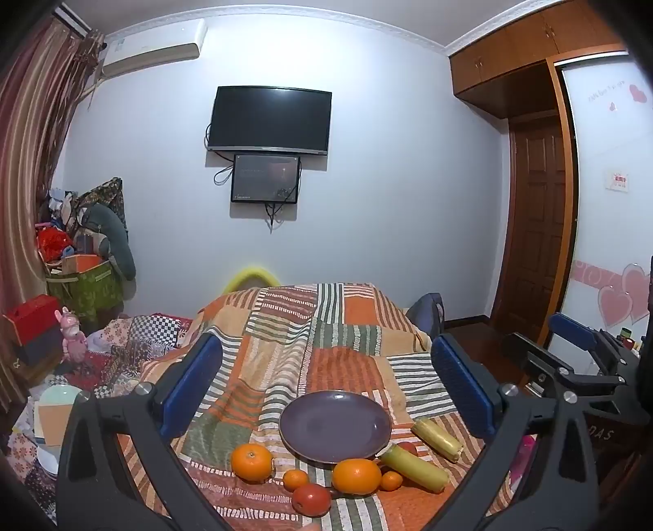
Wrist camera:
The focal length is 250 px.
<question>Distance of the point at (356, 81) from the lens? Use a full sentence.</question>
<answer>The distance from the camera to the point at (356, 81) is 140 centimetres.</answer>
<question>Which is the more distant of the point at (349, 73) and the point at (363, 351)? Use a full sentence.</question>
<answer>Measured from the camera, the farther of the point at (349, 73) and the point at (363, 351) is the point at (349, 73).</answer>
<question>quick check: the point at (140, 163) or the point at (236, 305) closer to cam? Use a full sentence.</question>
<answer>Comparing the point at (140, 163) and the point at (236, 305), the smaller distance from the camera belongs to the point at (236, 305).</answer>
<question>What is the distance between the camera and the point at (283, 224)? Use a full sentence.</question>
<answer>The image puts the point at (283, 224) at a depth of 153 centimetres.</answer>
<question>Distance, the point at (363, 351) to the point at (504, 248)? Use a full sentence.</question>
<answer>A straight line from the point at (363, 351) to the point at (504, 248) would be 203 centimetres long.</answer>
